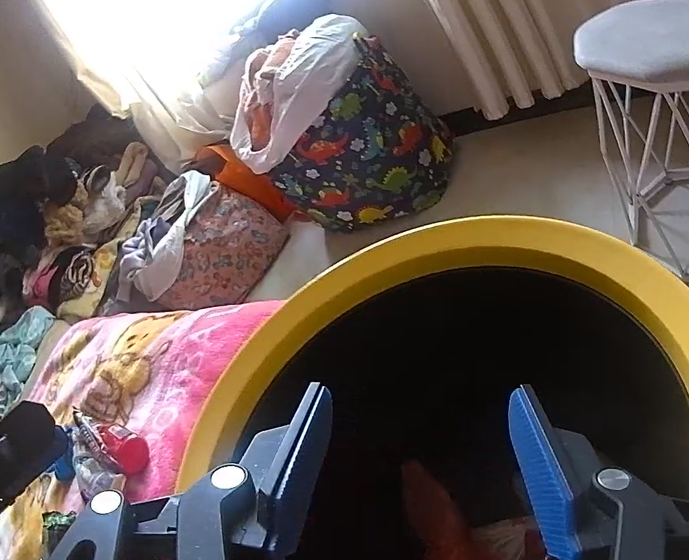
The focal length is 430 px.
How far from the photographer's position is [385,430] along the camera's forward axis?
10.48 inches

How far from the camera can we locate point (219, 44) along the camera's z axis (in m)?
1.531

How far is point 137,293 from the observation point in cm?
147.3

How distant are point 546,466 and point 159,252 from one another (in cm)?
143.3

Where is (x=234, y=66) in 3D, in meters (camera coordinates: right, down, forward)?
(-0.473, -0.846, 1.547)

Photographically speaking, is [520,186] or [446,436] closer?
[446,436]

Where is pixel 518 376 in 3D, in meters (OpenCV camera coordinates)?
(0.101, 0.057, 0.233)

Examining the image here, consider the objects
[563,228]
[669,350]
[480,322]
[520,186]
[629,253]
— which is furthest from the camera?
[520,186]

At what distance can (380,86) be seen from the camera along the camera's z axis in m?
1.070

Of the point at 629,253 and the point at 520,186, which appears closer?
the point at 629,253

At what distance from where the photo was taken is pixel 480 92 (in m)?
1.076

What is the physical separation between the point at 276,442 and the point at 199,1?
202.0 cm

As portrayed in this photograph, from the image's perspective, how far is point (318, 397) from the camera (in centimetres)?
11.4

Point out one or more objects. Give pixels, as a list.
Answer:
- blurred red wrapper [452, 537]

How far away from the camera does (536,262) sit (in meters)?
0.201

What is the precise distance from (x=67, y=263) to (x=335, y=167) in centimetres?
126.3

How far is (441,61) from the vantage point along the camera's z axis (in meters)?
1.171

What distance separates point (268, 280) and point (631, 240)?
1.184 m
